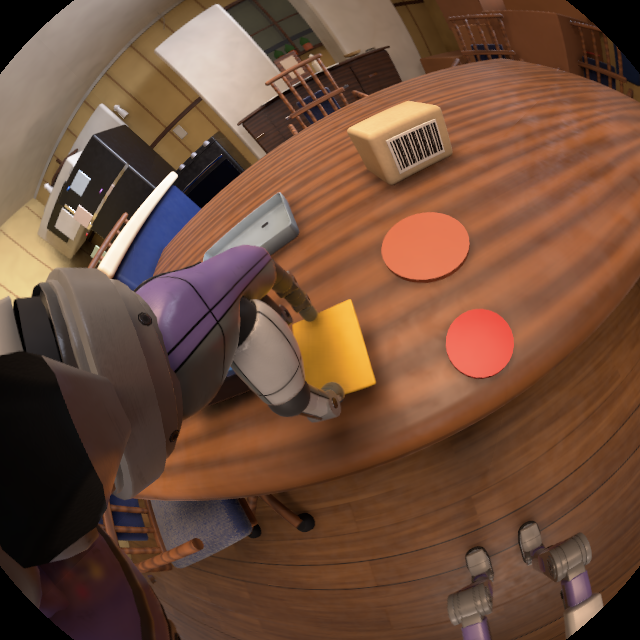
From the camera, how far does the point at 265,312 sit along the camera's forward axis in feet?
0.301

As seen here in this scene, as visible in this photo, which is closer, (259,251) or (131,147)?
(259,251)

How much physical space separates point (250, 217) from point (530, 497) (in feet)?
3.874

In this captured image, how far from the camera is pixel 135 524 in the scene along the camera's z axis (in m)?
0.503

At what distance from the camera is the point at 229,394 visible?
259 millimetres

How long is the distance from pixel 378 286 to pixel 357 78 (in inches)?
107.22

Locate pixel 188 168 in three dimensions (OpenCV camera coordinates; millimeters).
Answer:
(-1394, -1606, 1966)

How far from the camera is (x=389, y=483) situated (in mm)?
735

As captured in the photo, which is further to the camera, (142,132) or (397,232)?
(142,132)

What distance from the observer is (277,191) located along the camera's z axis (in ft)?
1.683

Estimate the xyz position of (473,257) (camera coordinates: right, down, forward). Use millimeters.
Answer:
(154, -63, 205)

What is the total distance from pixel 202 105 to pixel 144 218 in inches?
101.12

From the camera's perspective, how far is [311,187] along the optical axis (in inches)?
17.13

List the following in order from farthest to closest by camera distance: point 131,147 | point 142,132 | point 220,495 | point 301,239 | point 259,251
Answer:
point 142,132 → point 131,147 → point 301,239 → point 220,495 → point 259,251

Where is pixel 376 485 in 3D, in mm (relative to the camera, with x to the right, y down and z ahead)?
(213, 624, 754)

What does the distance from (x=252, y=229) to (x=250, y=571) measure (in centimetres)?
153.5

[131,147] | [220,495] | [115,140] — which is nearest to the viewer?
[220,495]

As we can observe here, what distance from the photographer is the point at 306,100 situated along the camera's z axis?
1.220m

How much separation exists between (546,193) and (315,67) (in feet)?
8.743

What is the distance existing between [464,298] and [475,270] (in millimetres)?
34

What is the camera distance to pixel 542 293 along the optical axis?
0.500ft

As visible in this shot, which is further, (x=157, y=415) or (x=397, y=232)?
(x=397, y=232)

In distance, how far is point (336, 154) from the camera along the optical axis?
464 mm
